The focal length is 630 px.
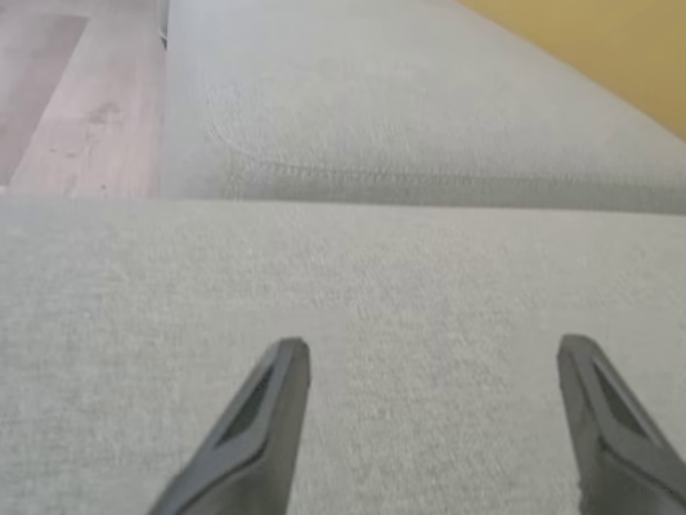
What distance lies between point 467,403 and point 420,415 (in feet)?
0.059

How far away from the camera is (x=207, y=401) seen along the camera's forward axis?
19.6 cm

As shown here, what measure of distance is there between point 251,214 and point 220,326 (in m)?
0.116

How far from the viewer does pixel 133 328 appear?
225 millimetres

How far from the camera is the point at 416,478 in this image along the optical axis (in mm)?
175

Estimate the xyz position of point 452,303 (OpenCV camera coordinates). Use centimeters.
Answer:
(4.6, 1.9, 25.9)

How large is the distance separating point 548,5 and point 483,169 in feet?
2.298

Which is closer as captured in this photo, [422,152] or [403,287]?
[403,287]

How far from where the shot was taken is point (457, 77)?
25.63 inches

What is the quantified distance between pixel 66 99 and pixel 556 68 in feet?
3.597

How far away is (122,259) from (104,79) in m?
1.500

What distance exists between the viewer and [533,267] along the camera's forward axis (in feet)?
0.982

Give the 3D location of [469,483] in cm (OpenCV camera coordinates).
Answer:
(3.6, 6.6, 17.5)

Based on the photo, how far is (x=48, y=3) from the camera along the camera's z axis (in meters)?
2.213

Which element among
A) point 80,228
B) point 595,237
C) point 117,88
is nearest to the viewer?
point 80,228

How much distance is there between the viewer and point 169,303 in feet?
0.793

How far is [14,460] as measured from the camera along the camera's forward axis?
0.563 ft

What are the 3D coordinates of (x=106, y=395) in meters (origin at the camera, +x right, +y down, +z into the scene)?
(-0.070, 0.042, 0.195)

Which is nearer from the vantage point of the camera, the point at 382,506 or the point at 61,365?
the point at 382,506

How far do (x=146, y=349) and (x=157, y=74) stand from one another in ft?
5.319

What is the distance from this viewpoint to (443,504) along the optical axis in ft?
0.553

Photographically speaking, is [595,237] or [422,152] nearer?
[595,237]

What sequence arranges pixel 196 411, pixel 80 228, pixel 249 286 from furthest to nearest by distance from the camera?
pixel 80 228, pixel 249 286, pixel 196 411
